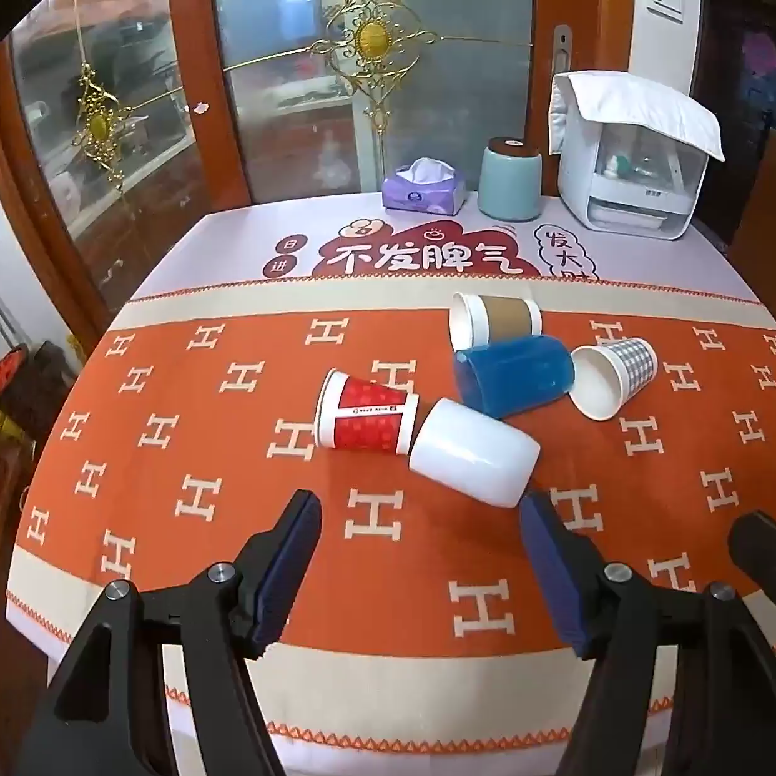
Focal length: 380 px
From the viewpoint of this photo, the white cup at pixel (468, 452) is 28.7 cm away.
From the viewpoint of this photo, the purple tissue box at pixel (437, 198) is 61.2 cm away.
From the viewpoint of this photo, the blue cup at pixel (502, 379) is 33.2 cm away.
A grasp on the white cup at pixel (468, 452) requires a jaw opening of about 6.3 cm.
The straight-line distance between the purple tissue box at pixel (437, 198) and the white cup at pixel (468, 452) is 50.4 cm.
